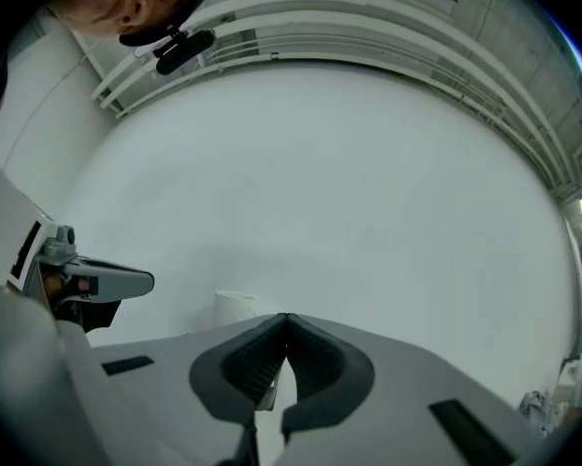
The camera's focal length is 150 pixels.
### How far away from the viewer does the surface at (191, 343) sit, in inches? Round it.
2 inches.

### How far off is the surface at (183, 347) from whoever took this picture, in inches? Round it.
2 inches.

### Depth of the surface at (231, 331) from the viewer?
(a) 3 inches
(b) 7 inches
(a) 3 inches

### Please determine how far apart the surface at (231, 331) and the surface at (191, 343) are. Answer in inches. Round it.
1 inch.

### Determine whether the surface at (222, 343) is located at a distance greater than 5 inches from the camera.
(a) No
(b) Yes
(a) No

